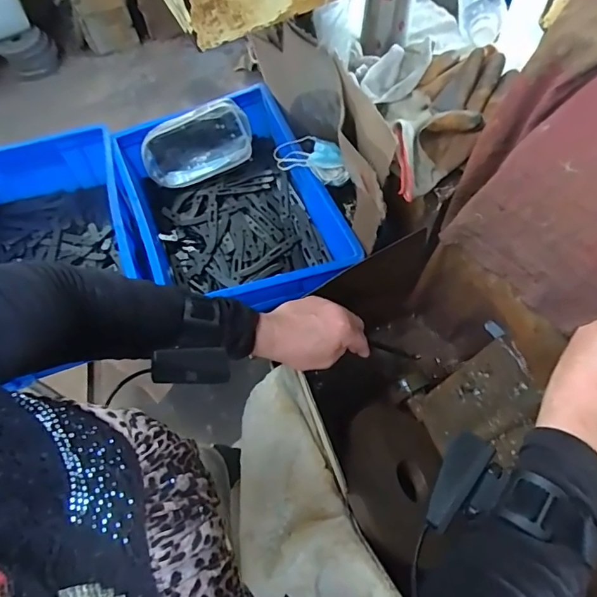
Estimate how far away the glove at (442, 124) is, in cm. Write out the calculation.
Endpoints: (392, 170), (504, 57)
Real span ~ 19.5 cm
Span in the image = sqrt((504 - 392)**2 + (170 - 57)**2) = 159 px
Focal length ~ 470 px
Depth = focal length * real span / span in the image = 470 * 19.5 / 159 = 57.6 cm
